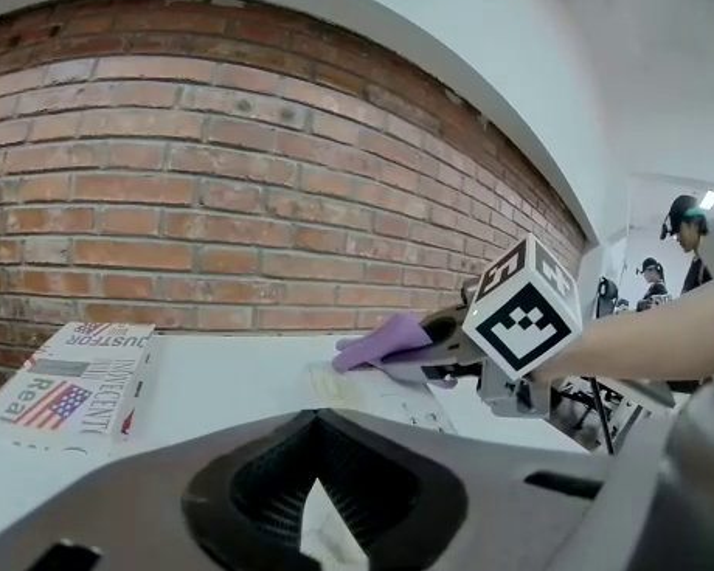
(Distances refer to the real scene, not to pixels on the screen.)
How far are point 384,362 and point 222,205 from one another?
1.222ft

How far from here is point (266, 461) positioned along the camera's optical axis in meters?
0.06

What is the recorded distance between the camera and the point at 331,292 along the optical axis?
1.728ft

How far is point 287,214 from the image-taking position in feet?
1.43

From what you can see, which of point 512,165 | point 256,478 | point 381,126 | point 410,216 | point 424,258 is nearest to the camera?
point 256,478

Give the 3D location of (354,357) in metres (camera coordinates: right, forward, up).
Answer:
(-0.001, 0.274, -0.086)

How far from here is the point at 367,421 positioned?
0.313 ft

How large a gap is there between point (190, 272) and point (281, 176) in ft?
0.83

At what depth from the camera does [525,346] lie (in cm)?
15.5

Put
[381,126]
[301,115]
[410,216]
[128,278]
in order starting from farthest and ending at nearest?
[410,216] > [381,126] > [301,115] > [128,278]

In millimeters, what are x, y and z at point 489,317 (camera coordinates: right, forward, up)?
(95, 162, -22)

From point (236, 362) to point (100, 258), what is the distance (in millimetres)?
319

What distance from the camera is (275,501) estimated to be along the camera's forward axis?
58 millimetres

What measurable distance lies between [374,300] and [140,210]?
0.54 m

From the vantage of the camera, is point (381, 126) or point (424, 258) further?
point (424, 258)

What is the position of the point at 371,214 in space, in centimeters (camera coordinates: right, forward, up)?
(3.6, 53.4, 16.2)

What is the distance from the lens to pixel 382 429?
0.282 ft

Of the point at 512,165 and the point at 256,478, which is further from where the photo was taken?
the point at 512,165

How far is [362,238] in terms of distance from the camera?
1.757 feet

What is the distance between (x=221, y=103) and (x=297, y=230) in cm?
28.5

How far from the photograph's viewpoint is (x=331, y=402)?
23.2 cm

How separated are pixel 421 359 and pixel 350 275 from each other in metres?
0.34
